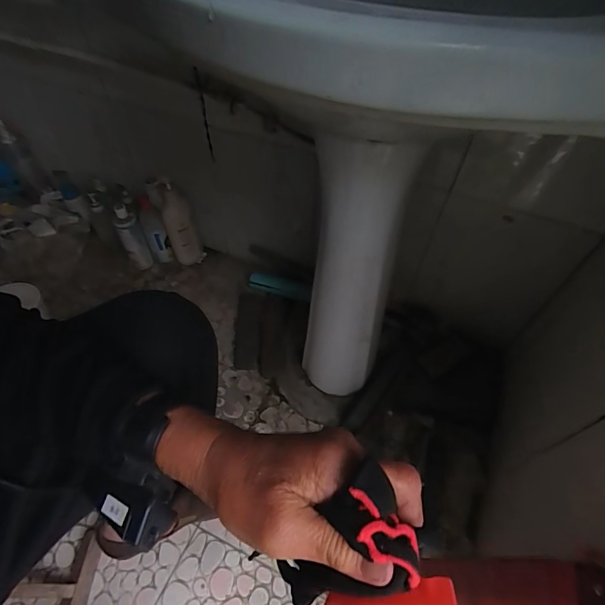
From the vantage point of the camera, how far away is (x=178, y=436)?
26.7cm

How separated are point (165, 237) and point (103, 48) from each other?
43.2cm

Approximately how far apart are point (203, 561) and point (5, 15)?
115.3 centimetres

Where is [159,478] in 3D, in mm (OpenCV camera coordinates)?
(-102, 126, 275)

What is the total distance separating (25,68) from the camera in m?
0.894

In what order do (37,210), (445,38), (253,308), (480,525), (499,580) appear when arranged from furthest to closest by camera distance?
(37,210) → (253,308) → (480,525) → (499,580) → (445,38)

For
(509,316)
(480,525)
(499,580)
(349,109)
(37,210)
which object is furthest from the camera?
(37,210)

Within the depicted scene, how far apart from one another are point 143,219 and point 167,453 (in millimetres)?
880

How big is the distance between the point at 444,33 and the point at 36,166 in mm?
1348

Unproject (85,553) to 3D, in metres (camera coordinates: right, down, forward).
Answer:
(-0.369, 0.427, 0.654)

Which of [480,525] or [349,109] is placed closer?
[349,109]

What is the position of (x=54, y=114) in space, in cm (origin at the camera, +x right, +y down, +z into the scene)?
(-63.0, -47.8, 97.8)

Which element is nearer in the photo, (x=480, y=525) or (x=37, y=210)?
(x=480, y=525)

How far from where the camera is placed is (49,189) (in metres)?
1.206

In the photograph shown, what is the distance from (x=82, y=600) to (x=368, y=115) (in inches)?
32.19

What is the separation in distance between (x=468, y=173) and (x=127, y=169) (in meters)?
0.992

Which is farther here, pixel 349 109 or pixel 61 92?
pixel 61 92

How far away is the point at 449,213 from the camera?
73.0 centimetres

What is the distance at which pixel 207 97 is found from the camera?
2.295 feet

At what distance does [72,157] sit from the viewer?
107.3 centimetres

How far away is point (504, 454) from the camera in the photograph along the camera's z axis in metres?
0.686

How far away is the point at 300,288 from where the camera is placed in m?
0.987

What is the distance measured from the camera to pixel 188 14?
8.73 inches
